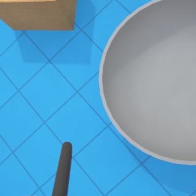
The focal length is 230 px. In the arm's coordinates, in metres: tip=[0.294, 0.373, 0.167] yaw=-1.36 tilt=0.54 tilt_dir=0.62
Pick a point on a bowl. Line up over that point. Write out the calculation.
Bowl: pixel (192, 77)
Spot straight below the gripper: (138, 146)
Gap right in the image ≈ 0.050 m
Gap up in the image ≈ 0.068 m
Image right, in the arm's axes = (cos(yaw), sin(yaw)) = (cos(-1.36), sin(-1.36)) = (0.209, -0.978)
Image up, in the arm's axes = (-sin(yaw), cos(yaw)) = (0.978, 0.209)
Move = gap right · image right + gap up · image up = 0.050 · (0.209, -0.978) + 0.068 · (0.978, 0.209) = (0.077, -0.035) m
New position = tip + move = (0.294, 0.373) + (0.077, -0.035) = (0.371, 0.338) m
Distance to move = √(0.077² + (-0.035)²) = 0.085 m
Lined up before moving (within 0.02 m)? 0.085 ≥ 0.02, so no
